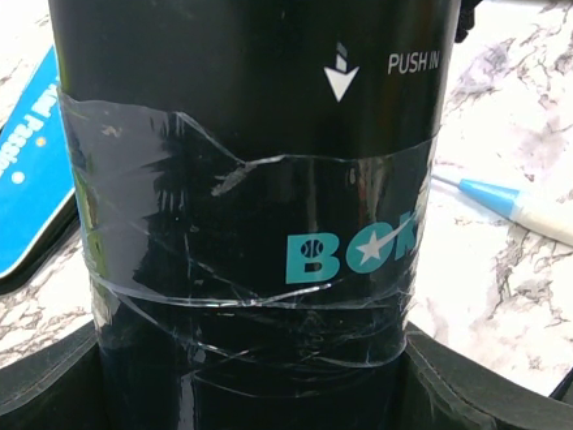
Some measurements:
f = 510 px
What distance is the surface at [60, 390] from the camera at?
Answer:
0.087m.
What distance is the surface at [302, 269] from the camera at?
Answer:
0.074m.
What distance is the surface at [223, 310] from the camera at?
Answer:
0.075m.
